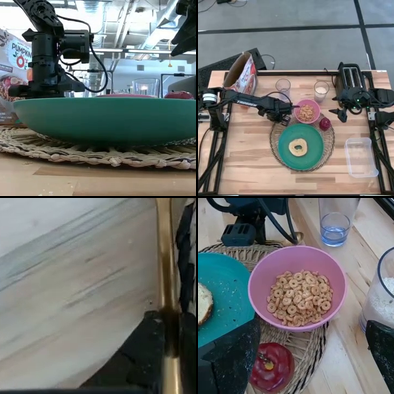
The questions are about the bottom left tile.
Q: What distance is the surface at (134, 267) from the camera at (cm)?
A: 10.4 cm
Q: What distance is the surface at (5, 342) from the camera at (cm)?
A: 11.9 cm
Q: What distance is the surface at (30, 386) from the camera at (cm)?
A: 12.4 cm
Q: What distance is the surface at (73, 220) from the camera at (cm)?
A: 10.2 cm
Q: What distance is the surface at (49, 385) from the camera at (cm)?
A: 12.3 cm
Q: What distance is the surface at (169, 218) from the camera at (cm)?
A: 9.3 cm
